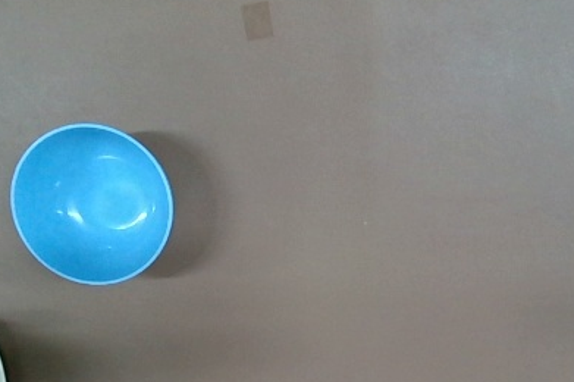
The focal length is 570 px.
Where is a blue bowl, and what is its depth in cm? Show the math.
Pixel: (90, 193)
Opposite edges: (91, 124), (91, 284)
Size in the image = 284 - 124 = 160 px
Real size: about 13.4 cm
Depth = focal length * real size / size in the image = 570 * 13.4 / 160 = 47.7 cm
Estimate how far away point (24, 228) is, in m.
0.472
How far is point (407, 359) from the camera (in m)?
0.562
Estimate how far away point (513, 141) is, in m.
0.517
